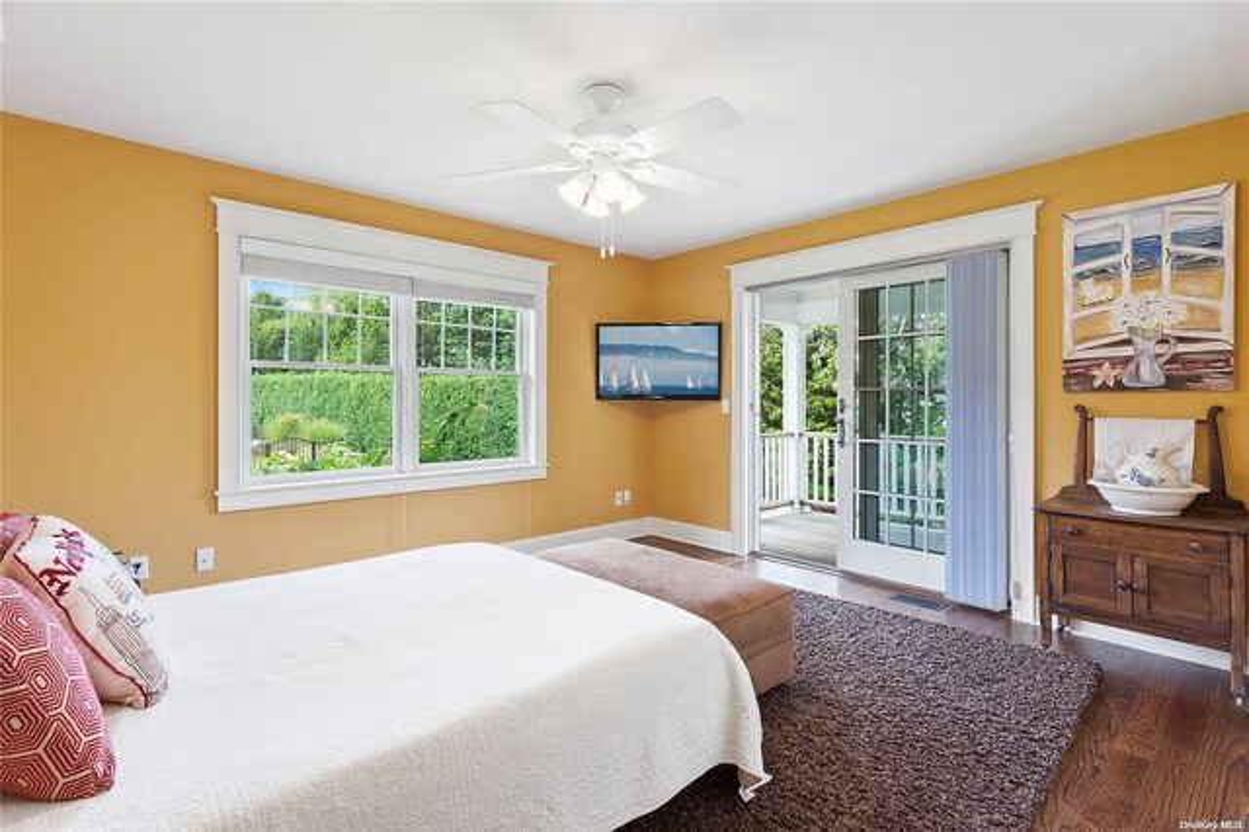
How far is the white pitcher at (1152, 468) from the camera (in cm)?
275.8
